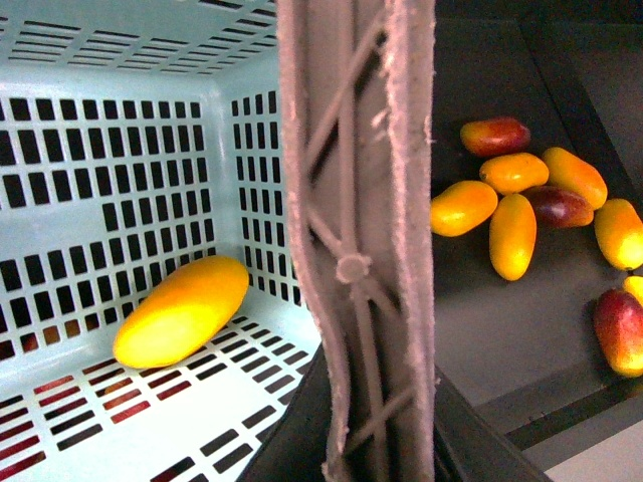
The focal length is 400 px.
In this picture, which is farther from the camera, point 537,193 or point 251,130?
point 537,193

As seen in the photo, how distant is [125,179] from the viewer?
29.3 cm

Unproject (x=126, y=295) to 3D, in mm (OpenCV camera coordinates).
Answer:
(-151, 38, 309)

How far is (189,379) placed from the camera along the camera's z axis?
0.276 metres

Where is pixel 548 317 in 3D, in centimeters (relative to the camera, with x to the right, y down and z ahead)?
(32.9, 10.3, 57.7)

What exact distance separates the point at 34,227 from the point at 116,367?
112 millimetres

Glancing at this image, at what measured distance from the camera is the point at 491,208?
53.7 cm

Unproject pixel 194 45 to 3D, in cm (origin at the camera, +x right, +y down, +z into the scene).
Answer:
(-7.5, -11.9, 23.5)

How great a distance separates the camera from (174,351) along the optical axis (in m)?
0.280

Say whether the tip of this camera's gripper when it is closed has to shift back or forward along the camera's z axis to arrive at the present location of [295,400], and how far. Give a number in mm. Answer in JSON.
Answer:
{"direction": "back", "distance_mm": 28}

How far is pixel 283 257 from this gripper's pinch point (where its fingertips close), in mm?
214

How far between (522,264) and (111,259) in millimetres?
480

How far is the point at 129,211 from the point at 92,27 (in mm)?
138

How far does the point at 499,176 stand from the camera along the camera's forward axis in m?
0.567

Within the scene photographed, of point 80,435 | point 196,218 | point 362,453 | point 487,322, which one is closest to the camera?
point 362,453

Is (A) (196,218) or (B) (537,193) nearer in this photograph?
(A) (196,218)

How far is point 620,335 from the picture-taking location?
1.834ft

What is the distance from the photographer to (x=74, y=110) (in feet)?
0.871

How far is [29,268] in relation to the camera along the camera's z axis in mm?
269

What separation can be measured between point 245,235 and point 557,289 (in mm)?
502

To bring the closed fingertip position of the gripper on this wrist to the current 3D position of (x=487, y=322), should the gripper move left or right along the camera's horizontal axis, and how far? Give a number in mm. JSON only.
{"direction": "right", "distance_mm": 215}

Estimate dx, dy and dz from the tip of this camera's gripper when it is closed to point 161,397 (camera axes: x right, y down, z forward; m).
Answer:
(-0.116, 0.081, 0.161)

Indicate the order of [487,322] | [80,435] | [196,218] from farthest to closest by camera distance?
[487,322]
[196,218]
[80,435]

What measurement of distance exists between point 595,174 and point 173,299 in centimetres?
66.0

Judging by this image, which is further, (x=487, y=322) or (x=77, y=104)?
(x=487, y=322)

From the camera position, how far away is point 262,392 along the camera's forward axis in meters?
0.264

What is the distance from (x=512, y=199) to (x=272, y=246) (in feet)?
1.293
